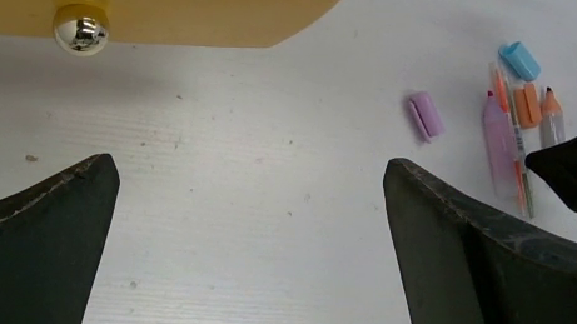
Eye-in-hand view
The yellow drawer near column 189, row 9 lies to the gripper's left.
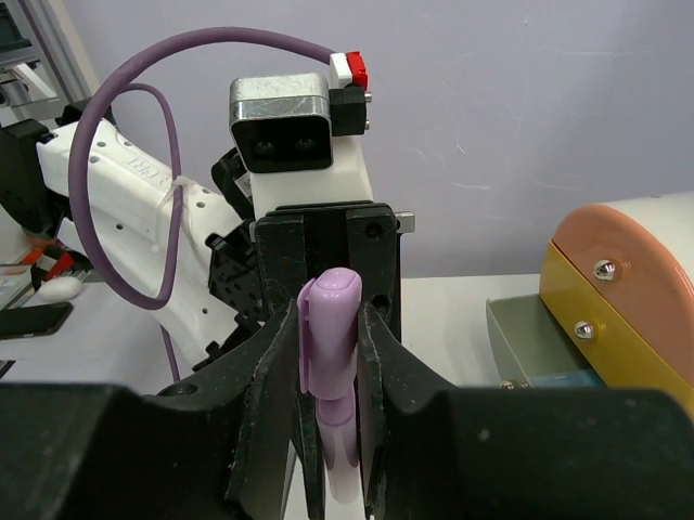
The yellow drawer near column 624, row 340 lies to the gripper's right.
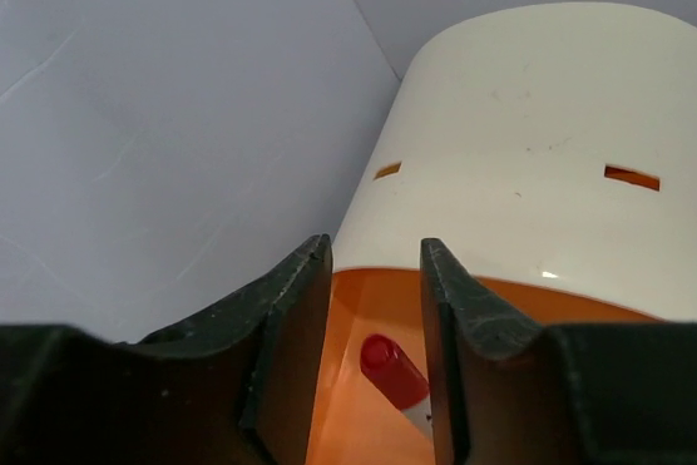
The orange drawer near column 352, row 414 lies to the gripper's left.
